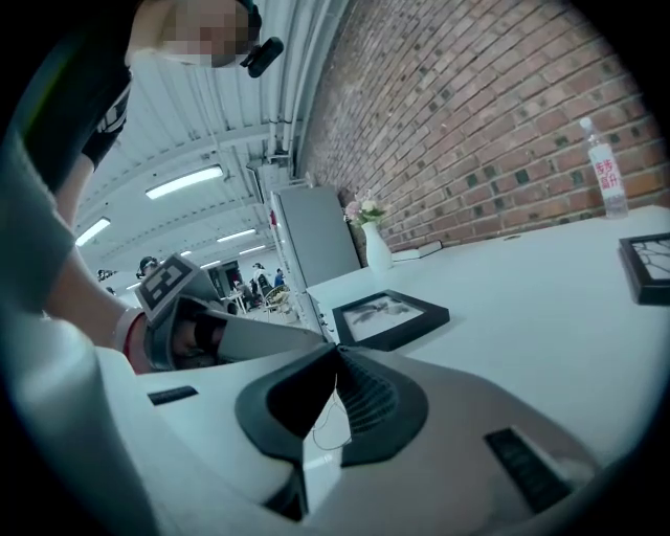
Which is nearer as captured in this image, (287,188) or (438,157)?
(438,157)

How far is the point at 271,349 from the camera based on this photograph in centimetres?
10.1

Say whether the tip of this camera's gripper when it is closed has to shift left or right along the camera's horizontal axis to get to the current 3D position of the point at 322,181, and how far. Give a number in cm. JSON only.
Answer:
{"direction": "left", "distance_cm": 12.8}

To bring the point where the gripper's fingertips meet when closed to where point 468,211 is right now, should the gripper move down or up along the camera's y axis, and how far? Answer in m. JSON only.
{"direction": "up", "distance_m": 0.253}

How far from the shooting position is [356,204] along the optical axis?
580 mm

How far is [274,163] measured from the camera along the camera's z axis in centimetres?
213.7

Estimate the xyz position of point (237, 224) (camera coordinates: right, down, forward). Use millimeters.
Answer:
(-2612, -1025, 3758)

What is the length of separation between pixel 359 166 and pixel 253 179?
7.317ft

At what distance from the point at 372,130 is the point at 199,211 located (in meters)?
4.065

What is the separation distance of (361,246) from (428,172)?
82.9 centimetres

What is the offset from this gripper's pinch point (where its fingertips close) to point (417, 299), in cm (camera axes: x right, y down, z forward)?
(12.1, -0.2, 9.3)

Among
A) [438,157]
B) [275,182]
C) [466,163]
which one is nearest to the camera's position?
[466,163]

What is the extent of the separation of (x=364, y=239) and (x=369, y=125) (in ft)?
2.712

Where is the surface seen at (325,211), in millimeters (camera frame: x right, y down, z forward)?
(-82, -428, 1286)

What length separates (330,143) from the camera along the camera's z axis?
1.262 meters

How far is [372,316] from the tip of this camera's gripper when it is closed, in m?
0.114

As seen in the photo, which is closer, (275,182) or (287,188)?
(287,188)

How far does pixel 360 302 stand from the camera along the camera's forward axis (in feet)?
0.882

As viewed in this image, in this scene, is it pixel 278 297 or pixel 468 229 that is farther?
pixel 278 297

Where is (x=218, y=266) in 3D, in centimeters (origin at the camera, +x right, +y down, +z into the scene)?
(-319.5, 10.0, 374.2)

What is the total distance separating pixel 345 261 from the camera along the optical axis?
51.40 inches

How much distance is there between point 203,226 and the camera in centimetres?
329.9

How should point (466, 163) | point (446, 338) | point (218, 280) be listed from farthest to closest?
point (218, 280) → point (466, 163) → point (446, 338)

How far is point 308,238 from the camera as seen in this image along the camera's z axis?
3.997 ft

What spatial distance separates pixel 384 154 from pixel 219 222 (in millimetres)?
4217

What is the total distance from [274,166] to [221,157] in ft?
2.715

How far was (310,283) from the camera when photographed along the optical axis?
119.4 cm
